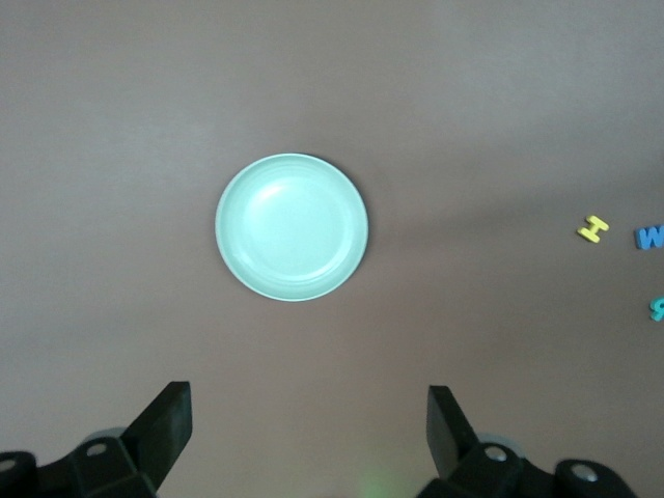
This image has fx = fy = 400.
Point (625, 212) is how far from the camera? Measure in mm. Just the number. 574
From the viewpoint of this shot, is point (579, 313) under 1000 mm away? (Y/N) Y
Distance between point (331, 352) and point (625, 212) please
Measure in mm. Just the number. 473
How far does the camera sit from point (144, 208)? Measure in mm. Just the number. 545
Measure point (205, 147) to point (626, 359), straight line. Measure in mm. Just the number. 710
Tell me the distance between the camera and point (331, 352). Measure in mm. Just the number. 607
